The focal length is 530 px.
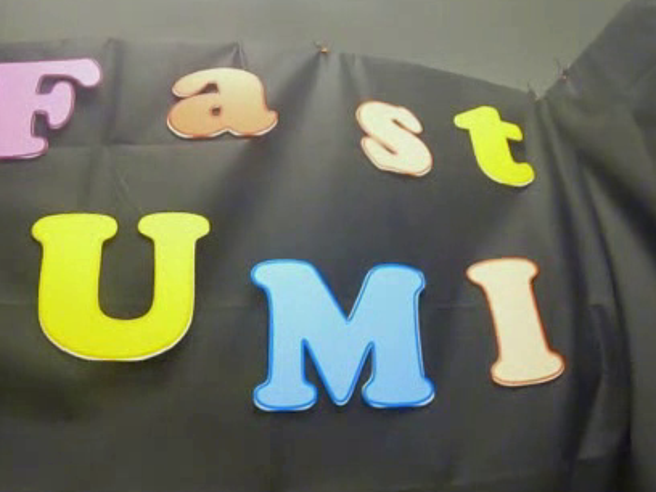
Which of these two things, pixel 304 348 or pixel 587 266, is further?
pixel 587 266

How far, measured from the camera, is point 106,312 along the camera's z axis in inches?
32.28

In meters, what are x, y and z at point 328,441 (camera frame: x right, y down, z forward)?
(0.014, 0.370, 0.835)

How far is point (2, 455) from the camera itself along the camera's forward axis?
0.651 metres

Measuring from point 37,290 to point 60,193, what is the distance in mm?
227

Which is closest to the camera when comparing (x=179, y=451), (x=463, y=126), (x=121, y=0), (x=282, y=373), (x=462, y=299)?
(x=179, y=451)

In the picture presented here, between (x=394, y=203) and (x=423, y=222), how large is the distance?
0.245ft

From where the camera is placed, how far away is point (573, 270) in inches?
46.24

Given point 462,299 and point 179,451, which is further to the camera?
point 462,299

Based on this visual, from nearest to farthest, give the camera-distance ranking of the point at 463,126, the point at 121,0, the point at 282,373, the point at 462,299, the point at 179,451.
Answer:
the point at 179,451
the point at 282,373
the point at 462,299
the point at 463,126
the point at 121,0

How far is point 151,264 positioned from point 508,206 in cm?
83.2

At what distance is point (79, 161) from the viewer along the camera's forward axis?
0.941m

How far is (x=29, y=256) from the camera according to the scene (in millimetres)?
819

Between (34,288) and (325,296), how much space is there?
518 millimetres

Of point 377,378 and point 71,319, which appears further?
point 377,378

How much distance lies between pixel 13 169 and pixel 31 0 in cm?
167.7

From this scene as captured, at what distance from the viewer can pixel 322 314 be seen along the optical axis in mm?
943

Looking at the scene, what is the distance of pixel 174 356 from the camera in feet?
2.694

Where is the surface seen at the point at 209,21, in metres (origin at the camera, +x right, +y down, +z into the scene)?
(-0.417, -1.170, 2.133)

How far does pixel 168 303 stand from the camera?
2.817 ft

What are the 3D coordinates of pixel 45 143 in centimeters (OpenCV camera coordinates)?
(-53.4, -26.2, 93.6)

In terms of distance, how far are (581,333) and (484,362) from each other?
11.59 inches

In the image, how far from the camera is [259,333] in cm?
88.8
